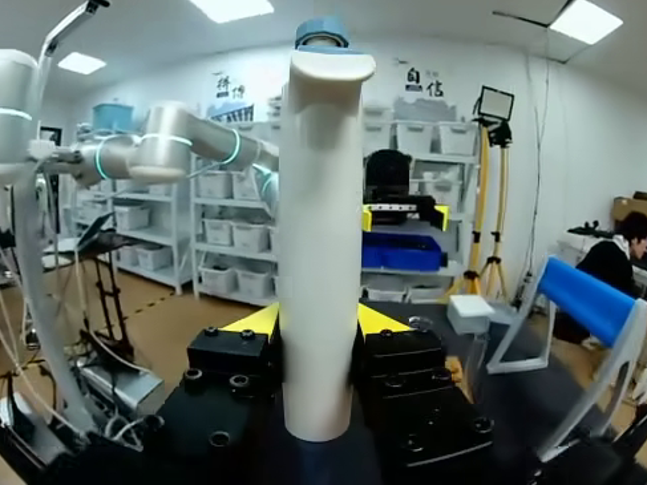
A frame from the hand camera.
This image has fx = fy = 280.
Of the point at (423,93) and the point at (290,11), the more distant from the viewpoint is the point at (423,93).
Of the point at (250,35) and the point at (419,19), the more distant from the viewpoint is the point at (250,35).
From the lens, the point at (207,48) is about 2.40 m away.
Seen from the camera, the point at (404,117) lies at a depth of 2.25 m.
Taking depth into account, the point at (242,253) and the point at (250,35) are 2.17 m apart.
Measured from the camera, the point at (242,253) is 2.27 m away.
